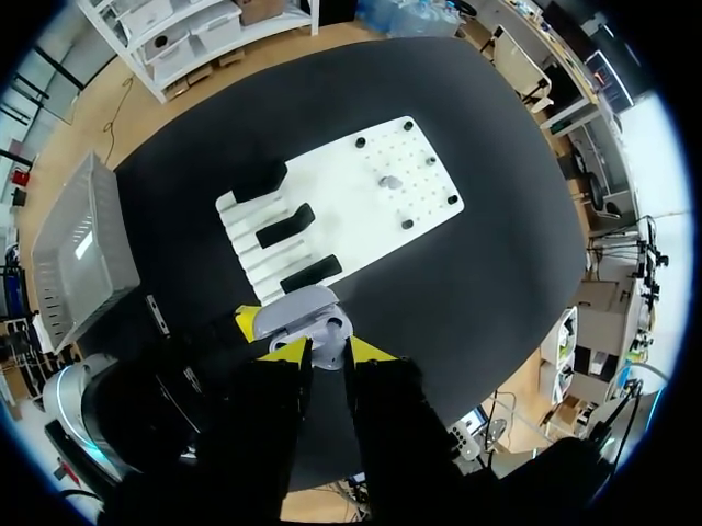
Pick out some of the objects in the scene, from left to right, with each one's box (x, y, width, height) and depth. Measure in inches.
- cardboard box: [165, 78, 25, 23]; 36.9 in
- white pegboard tray: [216, 117, 248, 188]; 10.8 in

